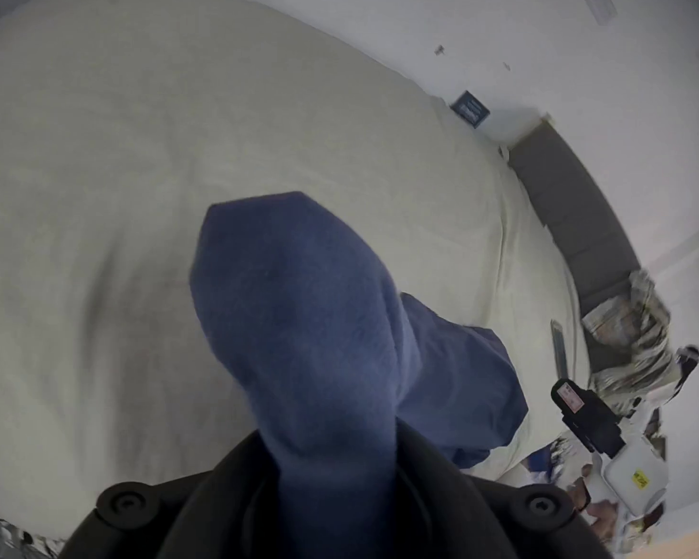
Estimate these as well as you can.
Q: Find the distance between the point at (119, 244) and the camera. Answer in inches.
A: That's 6.3 in.
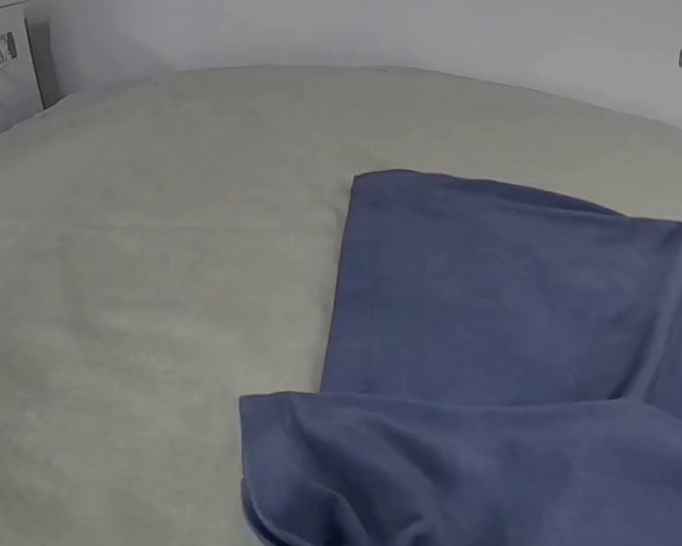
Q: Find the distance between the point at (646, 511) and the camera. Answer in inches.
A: That's 5.1 in.
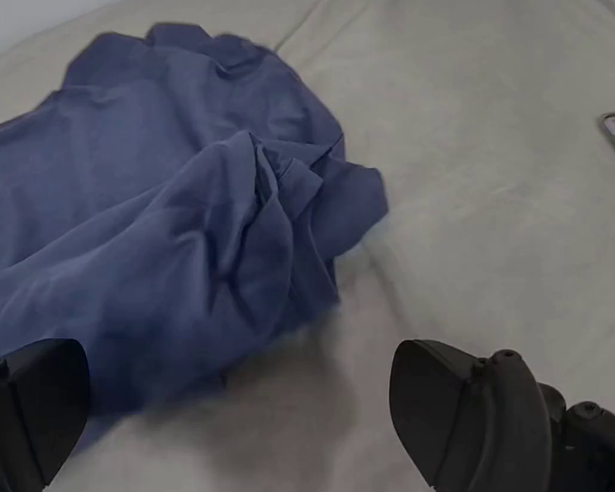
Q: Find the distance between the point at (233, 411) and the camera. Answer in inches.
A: That's 4.8 in.
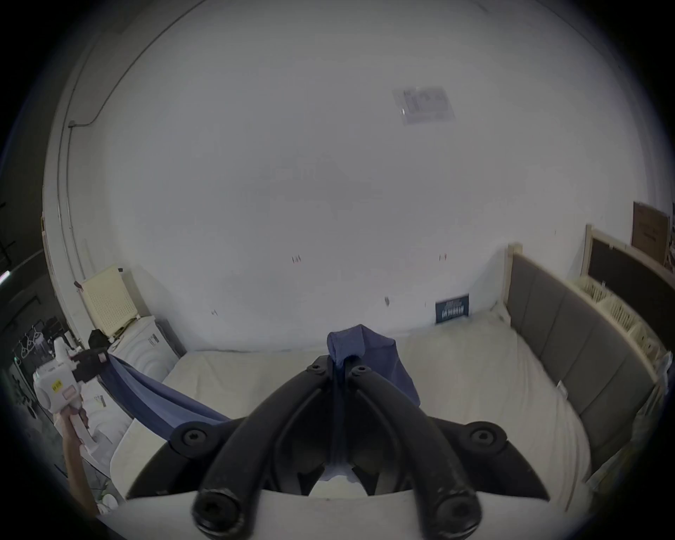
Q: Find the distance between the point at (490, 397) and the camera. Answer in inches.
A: That's 16.3 in.
